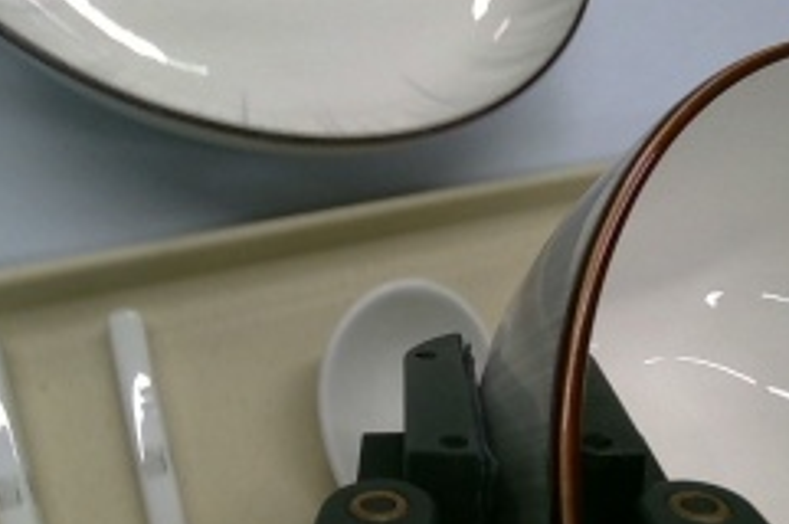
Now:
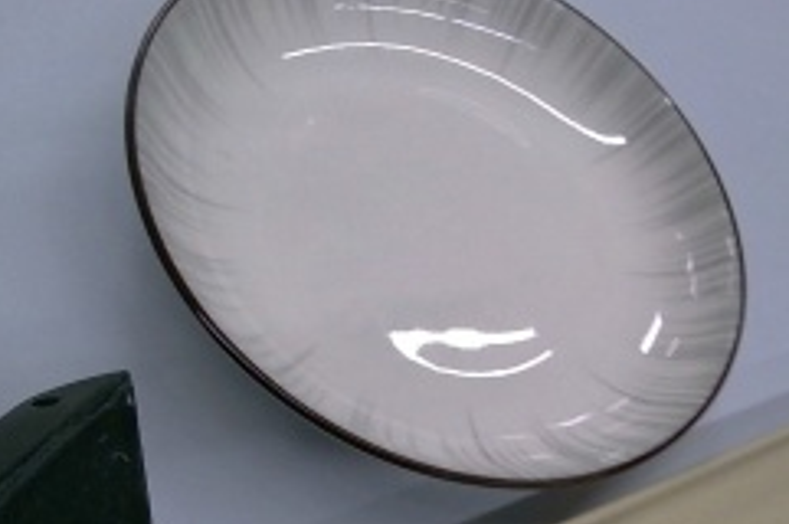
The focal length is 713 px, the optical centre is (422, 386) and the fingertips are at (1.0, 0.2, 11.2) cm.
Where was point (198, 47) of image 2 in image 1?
out of view
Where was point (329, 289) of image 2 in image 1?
out of view
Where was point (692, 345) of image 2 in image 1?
[525, 24]
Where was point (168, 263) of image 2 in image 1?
out of view
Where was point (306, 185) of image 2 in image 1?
out of view
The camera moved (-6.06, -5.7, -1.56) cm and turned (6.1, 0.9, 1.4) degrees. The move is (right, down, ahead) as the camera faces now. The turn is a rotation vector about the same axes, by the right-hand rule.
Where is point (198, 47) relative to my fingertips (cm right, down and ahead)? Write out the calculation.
In image 1: out of view, so can't triangulate
Depth ≈ 19.0 cm
Right of the camera = (x - centre x) * depth / focal length = (198 - 422) * 19.0 / 713 = -6.0 cm
Down from the camera = (y - centre y) * depth / focal length = (47 - 386) * 19.0 / 713 = -9.0 cm
Offset = (right, down, depth) - fingertips = (-6.0, -9.0, 19.0) - (1.0, 0.2, 11.2) = (-7.0, -9.2, 7.8) cm
Would the fingertips close on that exact spot? no
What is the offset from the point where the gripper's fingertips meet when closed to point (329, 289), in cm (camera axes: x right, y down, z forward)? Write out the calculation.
In image 1: out of view, so can't triangulate
Depth ≈ 19.4 cm
Right of the camera = (x - centre x) * depth / focal length = (329 - 422) * 19.4 / 713 = -2.5 cm
Down from the camera = (y - centre y) * depth / focal length = (289 - 386) * 19.4 / 713 = -2.6 cm
Offset = (right, down, depth) - fingertips = (-2.5, -2.6, 19.4) - (1.0, 0.2, 11.2) = (-3.5, -2.8, 8.2) cm
Would the fingertips close on that exact spot? no
